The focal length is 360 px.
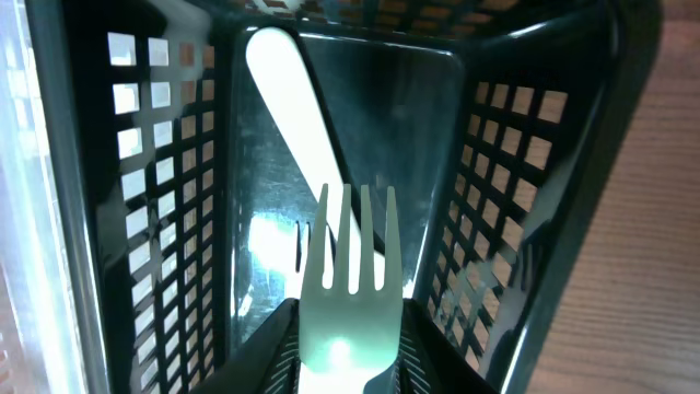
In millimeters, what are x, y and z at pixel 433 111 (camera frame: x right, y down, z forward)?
(39, -38, 158)

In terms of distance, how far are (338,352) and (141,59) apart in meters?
0.095

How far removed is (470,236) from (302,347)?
8.4 cm

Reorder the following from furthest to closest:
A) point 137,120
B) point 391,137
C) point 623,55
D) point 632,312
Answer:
point 632,312
point 391,137
point 137,120
point 623,55

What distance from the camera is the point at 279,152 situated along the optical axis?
16.7cm

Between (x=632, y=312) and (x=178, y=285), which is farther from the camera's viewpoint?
(x=632, y=312)

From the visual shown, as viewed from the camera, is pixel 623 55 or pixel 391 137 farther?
pixel 391 137

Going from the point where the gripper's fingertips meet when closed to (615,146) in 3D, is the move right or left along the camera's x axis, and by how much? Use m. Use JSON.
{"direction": "right", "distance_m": 0.066}

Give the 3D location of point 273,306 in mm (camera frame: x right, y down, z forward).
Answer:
(-40, 62, 196)

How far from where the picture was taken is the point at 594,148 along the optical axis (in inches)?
3.40

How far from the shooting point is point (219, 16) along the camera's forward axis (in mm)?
138

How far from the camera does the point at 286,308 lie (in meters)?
0.089

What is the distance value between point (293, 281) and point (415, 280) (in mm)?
64

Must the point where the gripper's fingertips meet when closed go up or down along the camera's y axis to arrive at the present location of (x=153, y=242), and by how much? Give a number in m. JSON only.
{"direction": "up", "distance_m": 0.019}

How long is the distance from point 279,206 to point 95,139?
0.097 metres

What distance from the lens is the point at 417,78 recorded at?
0.505ft

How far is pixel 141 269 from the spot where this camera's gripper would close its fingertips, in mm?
69

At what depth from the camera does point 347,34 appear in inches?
5.88

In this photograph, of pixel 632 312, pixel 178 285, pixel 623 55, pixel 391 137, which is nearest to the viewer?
pixel 623 55

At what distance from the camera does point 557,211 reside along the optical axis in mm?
96

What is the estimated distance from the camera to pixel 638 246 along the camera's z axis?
0.179 metres

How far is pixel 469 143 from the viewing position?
0.147 meters

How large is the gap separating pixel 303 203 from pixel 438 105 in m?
0.078

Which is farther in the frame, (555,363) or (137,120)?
(555,363)

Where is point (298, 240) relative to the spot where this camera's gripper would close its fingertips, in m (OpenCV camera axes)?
(-0.025, -0.012, 0.087)

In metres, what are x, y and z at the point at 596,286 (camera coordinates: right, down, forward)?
(0.133, 0.048, 0.187)

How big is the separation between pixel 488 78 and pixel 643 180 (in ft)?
0.326
